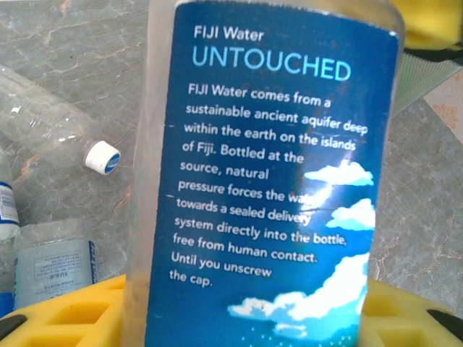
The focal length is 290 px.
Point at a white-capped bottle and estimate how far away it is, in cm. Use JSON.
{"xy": [37, 119], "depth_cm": 27.3}
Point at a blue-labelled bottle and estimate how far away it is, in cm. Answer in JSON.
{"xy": [269, 95], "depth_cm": 4.6}
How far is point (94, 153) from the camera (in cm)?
28.4
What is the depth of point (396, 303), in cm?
6.5
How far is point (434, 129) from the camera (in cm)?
50.3
